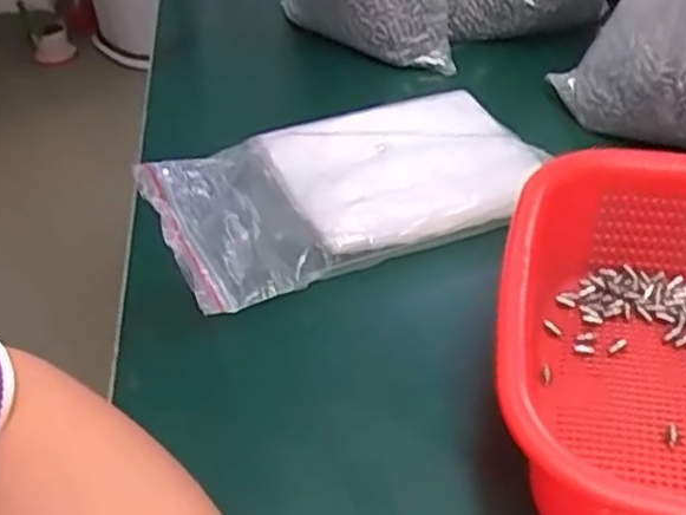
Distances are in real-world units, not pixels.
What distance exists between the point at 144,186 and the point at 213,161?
0.165 ft

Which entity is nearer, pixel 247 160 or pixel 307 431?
pixel 307 431

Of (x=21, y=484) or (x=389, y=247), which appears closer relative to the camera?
(x=21, y=484)

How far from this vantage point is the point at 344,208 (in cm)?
44.8

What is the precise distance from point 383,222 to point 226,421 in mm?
135

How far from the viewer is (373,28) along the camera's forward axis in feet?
1.953

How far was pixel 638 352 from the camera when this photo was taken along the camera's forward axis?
37.0 centimetres

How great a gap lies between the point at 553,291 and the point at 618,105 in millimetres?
163

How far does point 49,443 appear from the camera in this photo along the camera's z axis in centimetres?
28.9

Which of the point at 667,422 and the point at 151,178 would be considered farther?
the point at 151,178

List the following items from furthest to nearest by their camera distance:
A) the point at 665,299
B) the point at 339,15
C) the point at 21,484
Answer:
the point at 339,15 → the point at 665,299 → the point at 21,484

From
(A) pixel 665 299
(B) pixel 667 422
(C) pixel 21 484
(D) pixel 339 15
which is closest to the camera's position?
(C) pixel 21 484

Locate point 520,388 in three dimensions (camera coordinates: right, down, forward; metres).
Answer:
(0.061, 0.045, 0.271)

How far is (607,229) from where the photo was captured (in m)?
0.401

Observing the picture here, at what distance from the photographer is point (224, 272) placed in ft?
1.410

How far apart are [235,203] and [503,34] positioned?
0.285 metres

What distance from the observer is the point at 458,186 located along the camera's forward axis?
0.457m

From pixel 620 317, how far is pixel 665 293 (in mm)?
31

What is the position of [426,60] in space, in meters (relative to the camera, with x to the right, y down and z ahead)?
(0.065, -0.152, 0.606)

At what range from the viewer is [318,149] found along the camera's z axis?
1.671 ft

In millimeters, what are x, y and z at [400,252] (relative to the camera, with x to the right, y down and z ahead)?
(32, -3, 438)

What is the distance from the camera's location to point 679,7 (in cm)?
44.0

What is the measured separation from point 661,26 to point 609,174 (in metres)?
0.133
